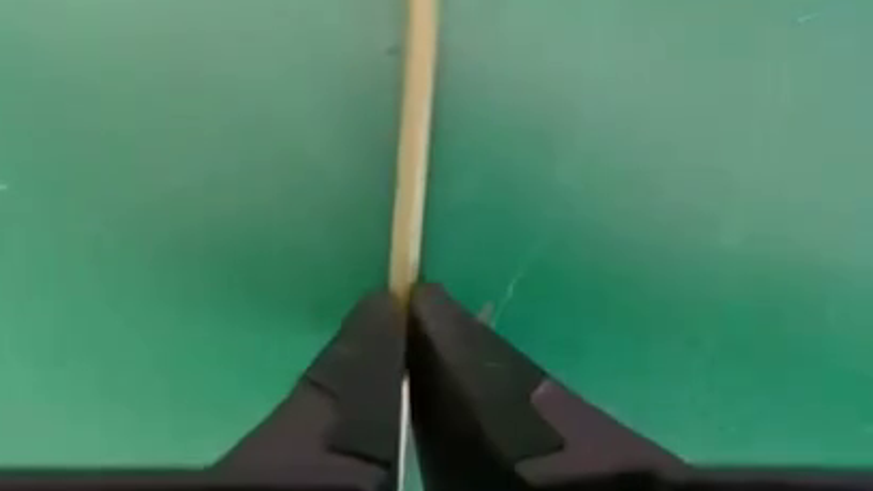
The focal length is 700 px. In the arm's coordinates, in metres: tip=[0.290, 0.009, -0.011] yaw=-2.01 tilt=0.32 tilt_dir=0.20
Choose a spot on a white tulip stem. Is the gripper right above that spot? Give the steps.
White tulip stem: at (417, 58)
Spot straight below the gripper: (405, 319)
Error right in the image ≈ 0.001 m
Error up in the image ≈ 0.040 m
Image right, in the arm's axes = (cos(yaw), sin(yaw)) = (cos(-2.01), sin(-2.01)) = (-0.425, -0.905)
Image up, in the arm's axes = (-sin(yaw), cos(yaw)) = (0.905, -0.425)
Move = error right × image right + error up × image up = 0.001 × (-0.425, -0.905) + 0.040 × (0.905, -0.425) = (0.036, -0.018) m
Target = tip + move = (0.290, 0.009) + (0.036, -0.018) = (0.326, -0.009) m
Length of the move = √(0.036² + (-0.018)²) = 0.040 m
Lined up (within 0.02 m)? 0.040 ≥ 0.02, so no
